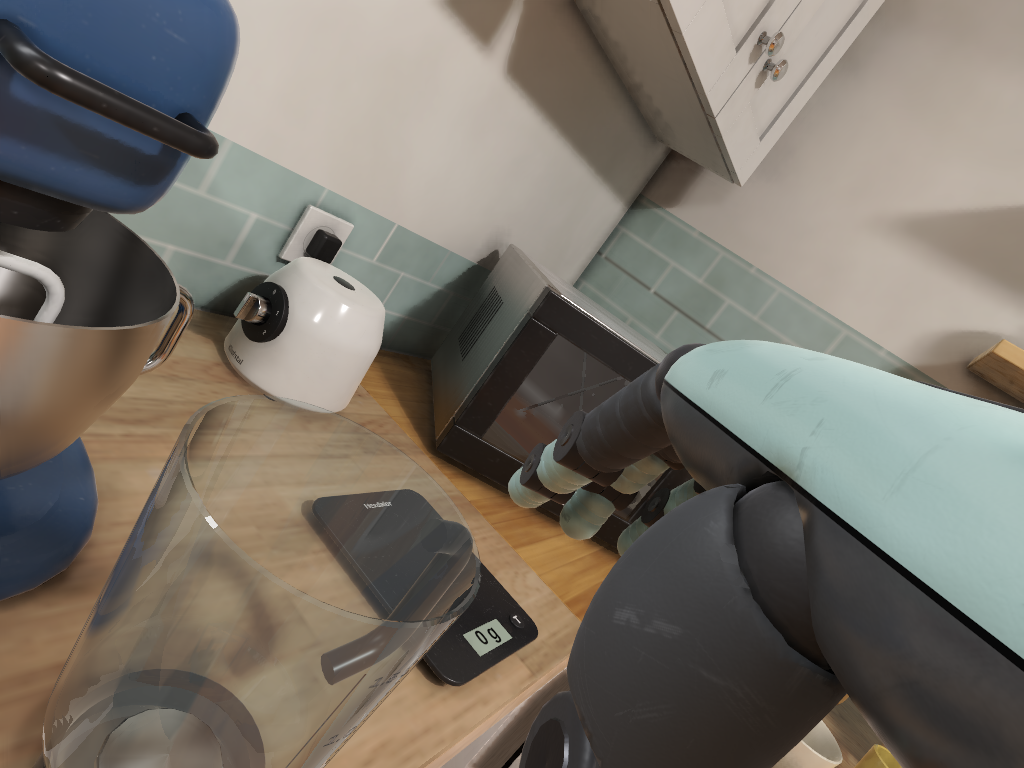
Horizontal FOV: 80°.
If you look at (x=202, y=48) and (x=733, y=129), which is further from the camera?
(x=733, y=129)

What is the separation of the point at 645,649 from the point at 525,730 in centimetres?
132.6

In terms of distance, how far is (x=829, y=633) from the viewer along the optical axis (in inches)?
2.41

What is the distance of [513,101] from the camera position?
0.968 meters

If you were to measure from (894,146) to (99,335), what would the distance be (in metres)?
1.380

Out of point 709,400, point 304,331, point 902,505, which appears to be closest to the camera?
point 902,505

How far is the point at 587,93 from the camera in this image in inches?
42.53

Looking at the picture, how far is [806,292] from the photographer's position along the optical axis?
1250 mm

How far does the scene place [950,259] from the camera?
1.140 metres

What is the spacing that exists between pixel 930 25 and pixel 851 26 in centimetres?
20.2

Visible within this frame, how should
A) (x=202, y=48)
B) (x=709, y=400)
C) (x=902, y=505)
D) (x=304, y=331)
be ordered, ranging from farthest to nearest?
(x=304, y=331)
(x=202, y=48)
(x=709, y=400)
(x=902, y=505)

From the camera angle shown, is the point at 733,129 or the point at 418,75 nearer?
the point at 418,75

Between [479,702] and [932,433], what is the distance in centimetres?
53.1

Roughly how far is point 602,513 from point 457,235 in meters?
0.939

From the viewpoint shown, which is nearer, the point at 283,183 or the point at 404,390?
the point at 283,183

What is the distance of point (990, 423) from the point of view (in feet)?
0.203

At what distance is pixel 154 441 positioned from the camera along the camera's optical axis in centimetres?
54.3

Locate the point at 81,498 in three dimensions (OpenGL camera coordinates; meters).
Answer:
(-0.281, -0.075, -0.402)

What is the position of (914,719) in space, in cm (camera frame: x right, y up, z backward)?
(3.3, -2.8, -5.1)

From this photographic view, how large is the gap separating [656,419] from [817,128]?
1.391 meters

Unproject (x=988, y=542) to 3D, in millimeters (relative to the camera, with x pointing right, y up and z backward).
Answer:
(39, -13, -50)

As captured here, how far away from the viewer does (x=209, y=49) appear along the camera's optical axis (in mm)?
271

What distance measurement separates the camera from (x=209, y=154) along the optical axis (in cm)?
26.5
